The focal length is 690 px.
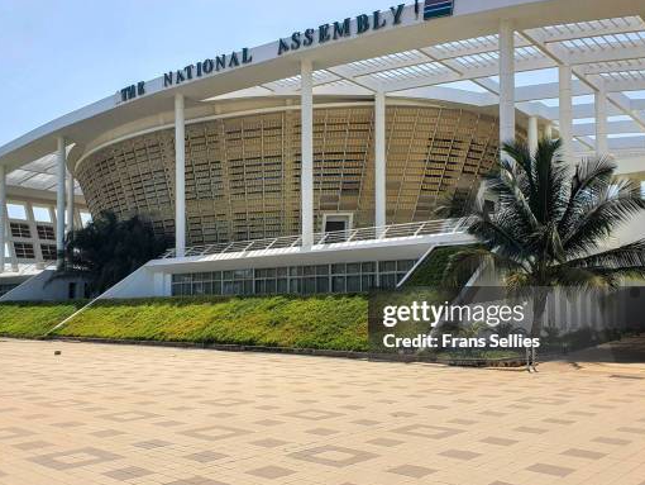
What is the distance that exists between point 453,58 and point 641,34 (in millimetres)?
7324

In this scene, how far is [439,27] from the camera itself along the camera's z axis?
26091 mm

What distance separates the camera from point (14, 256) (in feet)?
206

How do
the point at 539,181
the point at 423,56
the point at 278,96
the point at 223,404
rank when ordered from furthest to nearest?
the point at 278,96, the point at 423,56, the point at 539,181, the point at 223,404

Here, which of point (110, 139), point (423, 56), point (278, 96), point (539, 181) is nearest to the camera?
point (539, 181)

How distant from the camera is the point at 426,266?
74.7ft

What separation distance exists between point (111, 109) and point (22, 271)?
18405 millimetres

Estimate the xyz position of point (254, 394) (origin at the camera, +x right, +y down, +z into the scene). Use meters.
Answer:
(-1.28, 2.86, 13.05)

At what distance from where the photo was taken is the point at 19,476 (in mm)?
6877

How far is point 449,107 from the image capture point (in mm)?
37579

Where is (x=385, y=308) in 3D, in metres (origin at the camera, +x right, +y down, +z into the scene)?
(1.90, 2.00, 21.16)

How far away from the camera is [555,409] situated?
36.9ft

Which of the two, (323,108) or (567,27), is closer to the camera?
(567,27)

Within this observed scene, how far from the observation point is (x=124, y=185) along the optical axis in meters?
44.9

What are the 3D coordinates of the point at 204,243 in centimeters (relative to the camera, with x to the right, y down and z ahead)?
(-732, 8, 4256)

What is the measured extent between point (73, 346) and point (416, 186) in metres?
20.8

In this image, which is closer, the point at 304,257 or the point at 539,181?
the point at 539,181

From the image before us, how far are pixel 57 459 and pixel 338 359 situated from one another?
525 inches

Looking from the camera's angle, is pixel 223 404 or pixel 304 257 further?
pixel 304 257

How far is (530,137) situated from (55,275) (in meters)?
28.3

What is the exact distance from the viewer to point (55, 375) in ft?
54.6

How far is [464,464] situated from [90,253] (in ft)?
115

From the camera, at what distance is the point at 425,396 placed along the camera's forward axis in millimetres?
12645
